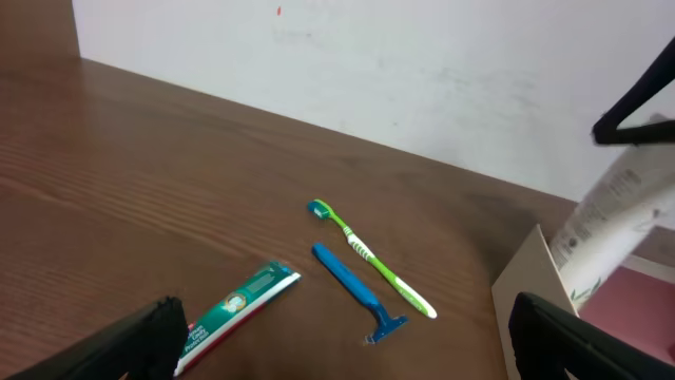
> For alignment with the white Pantene tube located at (610, 223), what lateral step should the arm take?
19.9 cm to the right
> can u tell if the teal toothpaste tube located at (275, 278) is left or right of gripper
left
> how far ahead along the gripper direction is the white Pantene tube located at (610, 223)
14.3 cm
